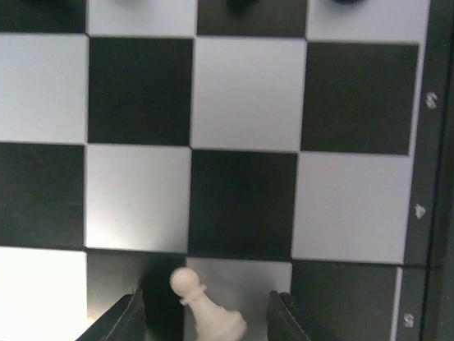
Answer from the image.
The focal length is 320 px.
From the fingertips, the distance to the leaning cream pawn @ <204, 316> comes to 7 mm.
